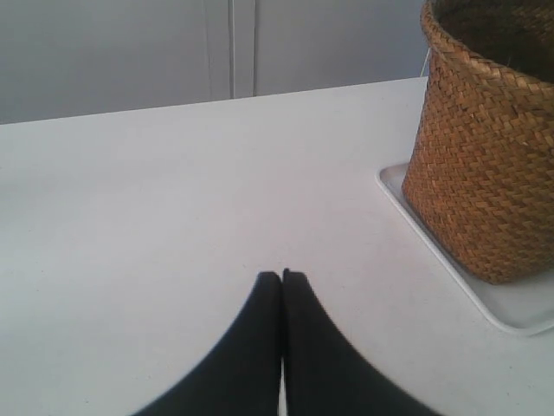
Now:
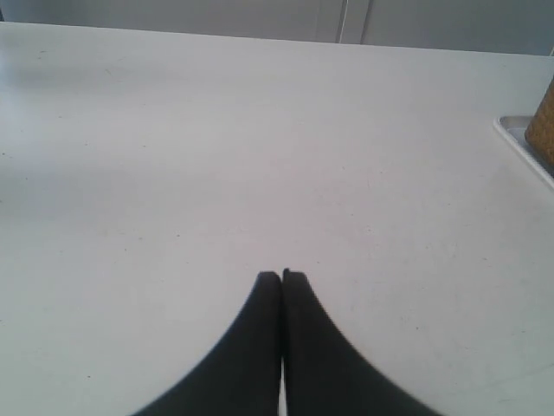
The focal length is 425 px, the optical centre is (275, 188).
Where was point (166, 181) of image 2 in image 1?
[71, 337]
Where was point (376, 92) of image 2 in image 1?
[270, 159]
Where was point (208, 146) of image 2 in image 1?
[110, 277]
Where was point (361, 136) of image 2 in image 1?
[259, 223]
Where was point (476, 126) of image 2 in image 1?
[361, 183]
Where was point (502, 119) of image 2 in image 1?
[381, 172]
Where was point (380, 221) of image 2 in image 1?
hidden
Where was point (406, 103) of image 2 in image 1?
[298, 168]
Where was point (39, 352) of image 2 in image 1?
out of view
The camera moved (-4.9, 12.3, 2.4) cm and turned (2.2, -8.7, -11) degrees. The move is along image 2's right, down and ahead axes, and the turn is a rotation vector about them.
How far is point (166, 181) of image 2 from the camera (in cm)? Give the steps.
Match in image 1: (71, 337)
Lens distortion: small
Without the rotation = (71, 337) rotated by (-2.2, 8.7, 11) degrees = (119, 312)
Shift in y = 312 - 181 = 131 px
Pixels from centre = 312 - 188 = 124 px
Depth = (focal length * move down - pixels from centre * move ahead) / shift = (425 * 12.3 - 124 * 2.4) / 131 = (5227.5 - 297.6) / 131 = 4929.9 / 131 = 37.6 cm
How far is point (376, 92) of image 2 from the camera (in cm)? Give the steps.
Match in image 1: (270, 159)
Lens distortion: small
Without the rotation = (270, 159) rotated by (-2.2, 8.7, 11) degrees = (339, 181)
Shift in y = 181 - 92 = 89 px
Pixels from centre = 181 - 188 = -7 px
Depth = (focal length * move down - pixels from centre * move ahead) / shift = (425 * 12.3 - (-7) * 2.4) / 89 = (5227.5 - (-16.8)) / 89 = 5244.3 / 89 = 58.9 cm
